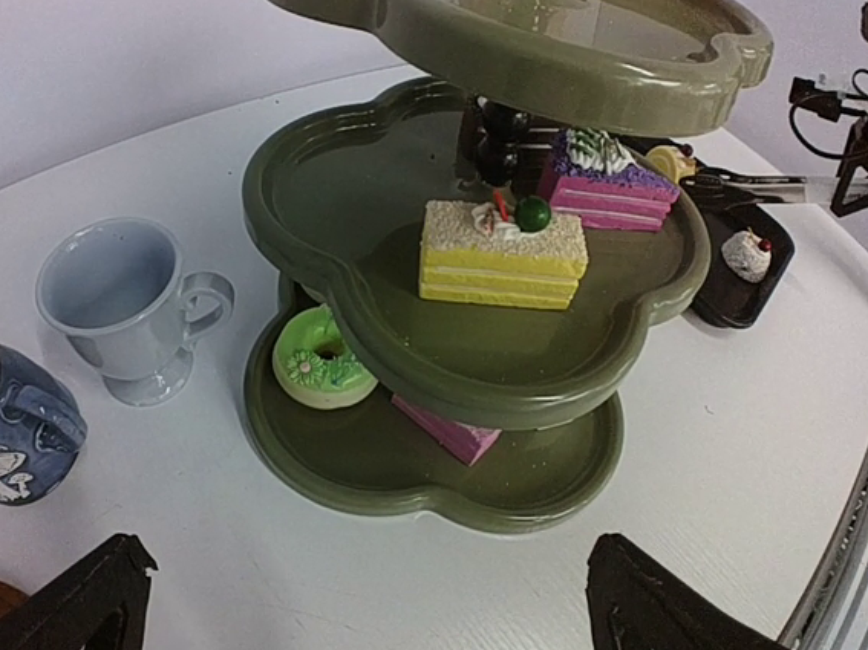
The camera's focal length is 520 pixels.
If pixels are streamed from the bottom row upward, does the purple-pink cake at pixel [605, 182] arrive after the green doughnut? yes
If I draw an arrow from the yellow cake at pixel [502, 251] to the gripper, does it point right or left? left
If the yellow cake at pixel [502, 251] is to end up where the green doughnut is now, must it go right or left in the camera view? left
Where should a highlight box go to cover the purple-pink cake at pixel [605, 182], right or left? right
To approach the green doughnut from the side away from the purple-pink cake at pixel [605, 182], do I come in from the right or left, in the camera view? left
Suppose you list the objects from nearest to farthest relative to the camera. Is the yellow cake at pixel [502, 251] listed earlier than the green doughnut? yes
